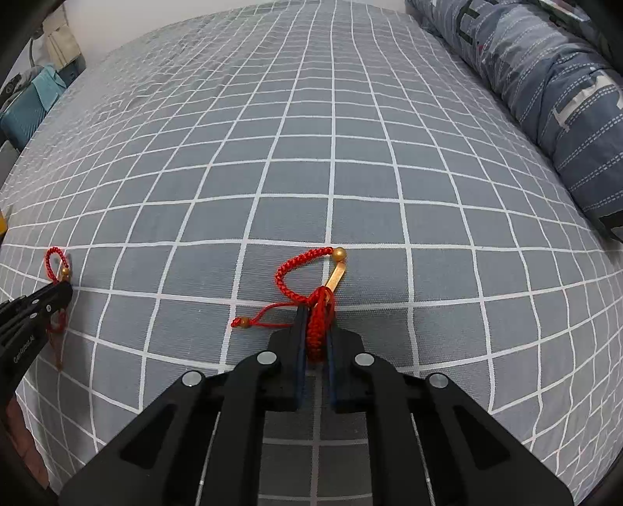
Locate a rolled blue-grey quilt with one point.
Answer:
(552, 97)

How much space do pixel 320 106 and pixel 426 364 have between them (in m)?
0.247

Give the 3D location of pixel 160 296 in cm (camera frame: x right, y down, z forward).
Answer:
(-9.3, 2.5, 11.8)

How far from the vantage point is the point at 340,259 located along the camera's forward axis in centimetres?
13.3

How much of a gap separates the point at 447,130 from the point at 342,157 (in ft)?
0.461

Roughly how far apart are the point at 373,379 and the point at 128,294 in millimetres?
150

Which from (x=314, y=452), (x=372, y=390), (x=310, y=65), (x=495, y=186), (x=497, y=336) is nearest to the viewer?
(x=372, y=390)

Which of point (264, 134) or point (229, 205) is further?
point (264, 134)

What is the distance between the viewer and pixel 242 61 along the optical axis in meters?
0.300

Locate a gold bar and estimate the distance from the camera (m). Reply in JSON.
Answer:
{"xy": [335, 276], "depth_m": 0.128}

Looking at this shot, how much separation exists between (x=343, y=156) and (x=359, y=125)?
54 millimetres

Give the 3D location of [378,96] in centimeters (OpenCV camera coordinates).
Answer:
(7.3, -19.0, 23.8)

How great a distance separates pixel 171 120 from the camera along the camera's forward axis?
0.215 m

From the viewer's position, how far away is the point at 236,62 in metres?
0.299

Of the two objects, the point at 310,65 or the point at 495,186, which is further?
the point at 310,65

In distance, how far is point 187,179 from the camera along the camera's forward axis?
165 mm

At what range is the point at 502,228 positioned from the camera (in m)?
0.146

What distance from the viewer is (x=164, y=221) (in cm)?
14.5

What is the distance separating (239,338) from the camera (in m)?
0.111
